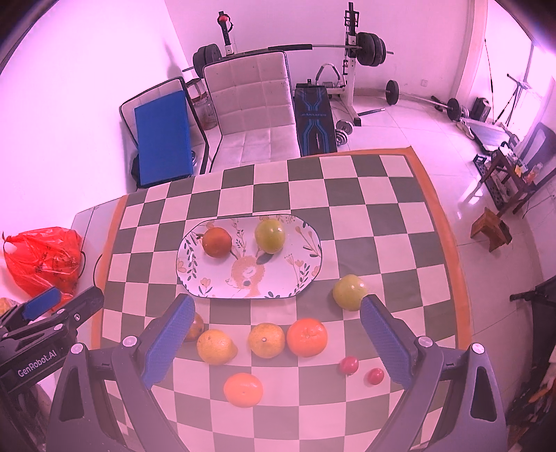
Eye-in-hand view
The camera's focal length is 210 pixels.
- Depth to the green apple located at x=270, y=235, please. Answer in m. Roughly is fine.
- Depth: 0.35 meters.
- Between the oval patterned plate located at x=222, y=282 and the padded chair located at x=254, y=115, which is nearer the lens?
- The oval patterned plate is closer to the camera.
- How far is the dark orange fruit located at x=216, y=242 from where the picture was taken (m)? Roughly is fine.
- Maybe 0.36 meters.
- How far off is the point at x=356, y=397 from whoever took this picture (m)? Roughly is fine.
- That's 0.26 meters.
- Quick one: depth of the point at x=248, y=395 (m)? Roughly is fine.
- Maybe 0.25 meters.
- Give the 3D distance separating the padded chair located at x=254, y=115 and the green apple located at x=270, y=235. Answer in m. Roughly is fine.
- It comes to 0.86 meters.
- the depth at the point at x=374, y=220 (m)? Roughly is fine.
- I'd estimate 0.40 meters.
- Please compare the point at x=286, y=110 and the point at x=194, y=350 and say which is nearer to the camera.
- Looks like the point at x=194, y=350.
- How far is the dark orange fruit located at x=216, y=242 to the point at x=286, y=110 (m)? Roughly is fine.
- Close to 0.86 meters.
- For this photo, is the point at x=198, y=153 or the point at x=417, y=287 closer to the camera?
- Closer: the point at x=417, y=287
